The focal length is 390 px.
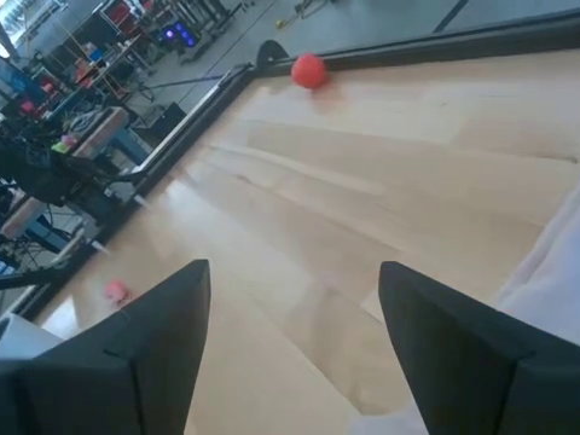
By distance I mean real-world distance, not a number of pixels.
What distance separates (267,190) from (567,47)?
0.28 meters

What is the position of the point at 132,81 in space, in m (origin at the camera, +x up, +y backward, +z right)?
(1.637, -4.549, -1.900)

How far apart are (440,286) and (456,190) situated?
204 mm

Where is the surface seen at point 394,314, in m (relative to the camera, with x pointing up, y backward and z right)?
(-0.024, -0.097, 0.025)

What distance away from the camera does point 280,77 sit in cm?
65.2

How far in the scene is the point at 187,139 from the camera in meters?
0.72

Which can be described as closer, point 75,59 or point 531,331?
point 531,331

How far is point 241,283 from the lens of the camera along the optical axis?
1.164 feet

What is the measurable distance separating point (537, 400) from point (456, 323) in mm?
18

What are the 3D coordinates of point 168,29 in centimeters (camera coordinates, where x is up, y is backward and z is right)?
(231.4, -467.4, -149.7)

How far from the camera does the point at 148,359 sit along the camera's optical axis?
0.06 meters

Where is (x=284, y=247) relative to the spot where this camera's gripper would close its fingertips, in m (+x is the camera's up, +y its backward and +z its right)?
(-0.008, -0.240, -0.009)

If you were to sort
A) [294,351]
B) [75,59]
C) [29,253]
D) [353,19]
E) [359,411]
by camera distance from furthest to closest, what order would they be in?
1. [75,59]
2. [353,19]
3. [29,253]
4. [294,351]
5. [359,411]

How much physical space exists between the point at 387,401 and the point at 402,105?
0.889 ft

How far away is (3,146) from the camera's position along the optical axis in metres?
0.54

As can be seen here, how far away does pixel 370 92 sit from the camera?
433 mm

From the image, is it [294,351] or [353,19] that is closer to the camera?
[294,351]

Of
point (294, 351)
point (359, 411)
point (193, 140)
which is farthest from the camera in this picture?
point (193, 140)

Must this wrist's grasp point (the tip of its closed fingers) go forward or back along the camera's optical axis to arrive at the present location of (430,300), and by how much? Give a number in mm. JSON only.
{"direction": "back", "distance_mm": 29}

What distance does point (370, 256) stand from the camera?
0.923ft

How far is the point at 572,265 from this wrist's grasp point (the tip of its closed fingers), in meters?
0.14

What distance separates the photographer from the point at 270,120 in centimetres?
56.1

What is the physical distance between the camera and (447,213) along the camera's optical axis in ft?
0.87

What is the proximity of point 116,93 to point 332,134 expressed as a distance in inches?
186.39

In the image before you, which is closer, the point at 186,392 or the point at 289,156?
the point at 186,392

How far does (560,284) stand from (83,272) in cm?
66.6

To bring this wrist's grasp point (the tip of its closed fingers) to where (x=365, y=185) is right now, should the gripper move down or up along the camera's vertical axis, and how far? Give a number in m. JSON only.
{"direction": "up", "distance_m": 0.045}
